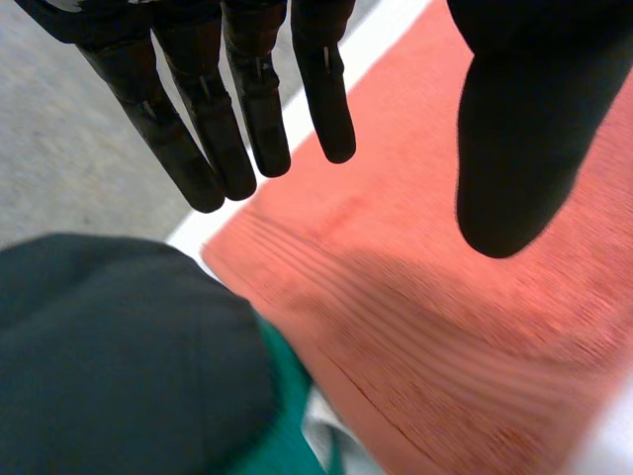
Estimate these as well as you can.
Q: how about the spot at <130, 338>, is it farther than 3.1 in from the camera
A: Yes
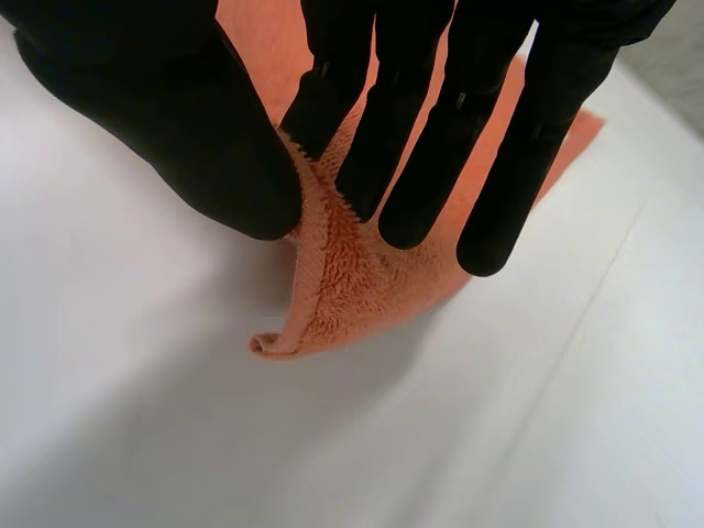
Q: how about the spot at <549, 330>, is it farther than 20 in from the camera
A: No
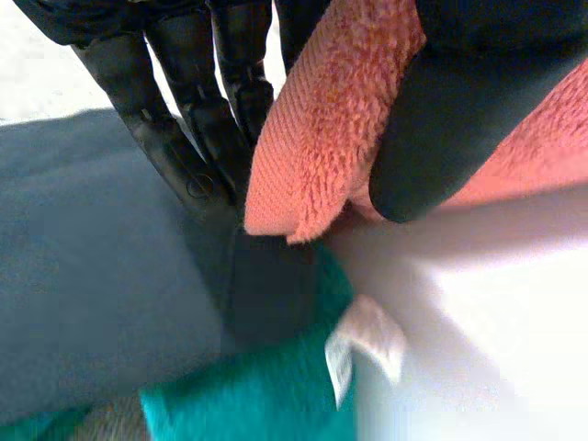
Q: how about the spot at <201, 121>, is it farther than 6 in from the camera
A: No
